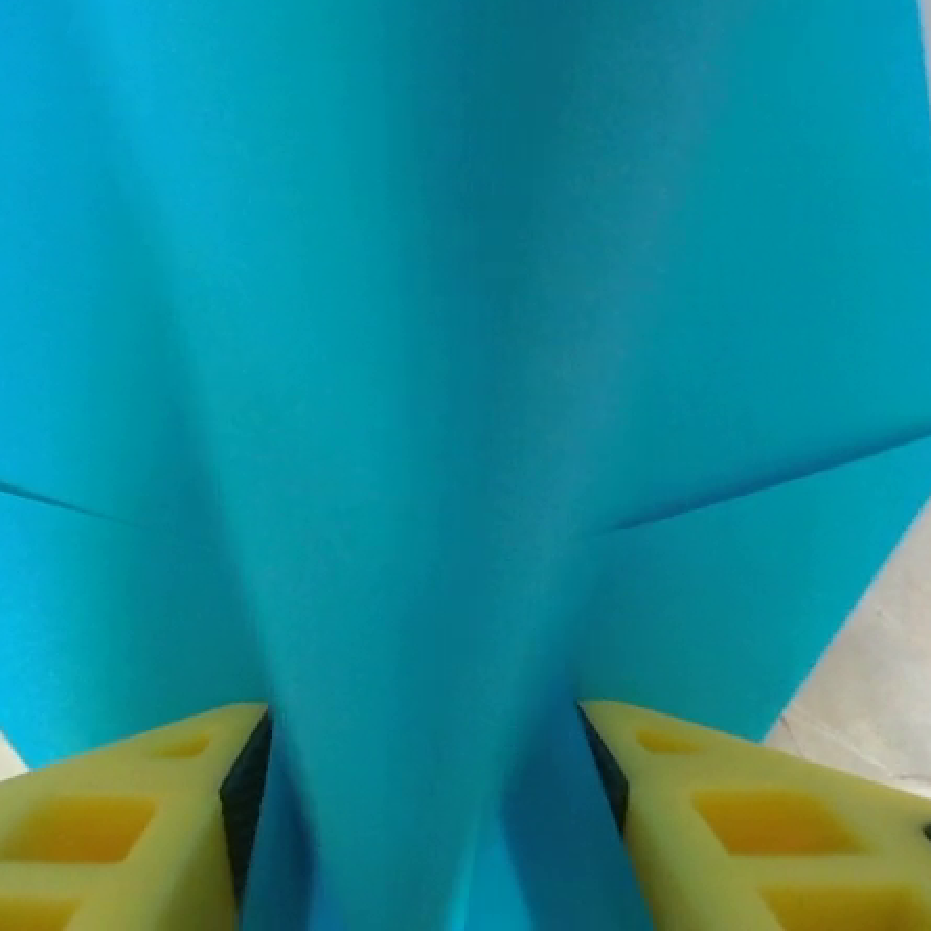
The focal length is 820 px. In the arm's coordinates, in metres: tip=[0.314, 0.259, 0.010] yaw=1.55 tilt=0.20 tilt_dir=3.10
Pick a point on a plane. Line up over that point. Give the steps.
Plane: pixel (379, 304)
Spot straight below the gripper: (421, 741)
Gap right in the image ≈ -0.003 m
Gap up in the image ≈ 0.050 m
Image right, in the arm's axes = (cos(yaw), sin(yaw)) = (cos(1.55), sin(1.55)) = (0.021, 1.000)
Image up, in the arm's axes = (-sin(yaw), cos(yaw)) = (-1.000, 0.021)
Move = gap right × image right + gap up × image up = -0.003 × (0.021, 1.000) + 0.050 × (-1.000, 0.021) = (-0.050, -0.002) m
Goal = tip + move = (0.314, 0.259) + (-0.050, -0.002) = (0.264, 0.257) m
Length of the move = √((-0.050)² + (-0.002)²) = 0.050 m
Already lined up (within 0.02 m)? 0.050 ≥ 0.02, so no
